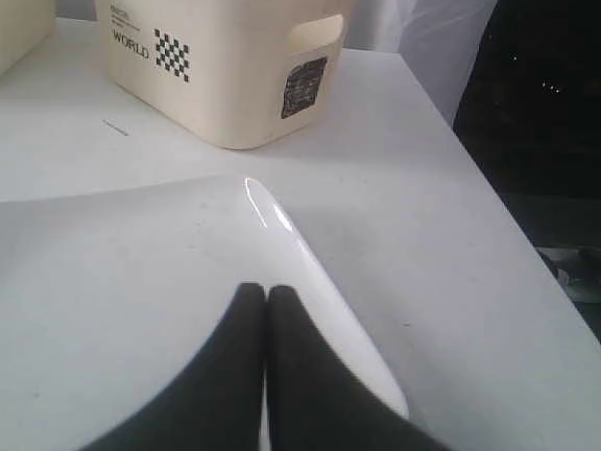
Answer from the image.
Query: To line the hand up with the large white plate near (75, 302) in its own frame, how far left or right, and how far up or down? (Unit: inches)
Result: The gripper should go 4.4 in left and 4.2 in down.
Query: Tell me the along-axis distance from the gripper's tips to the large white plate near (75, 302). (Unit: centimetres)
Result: 16.8 cm from the fingertips.
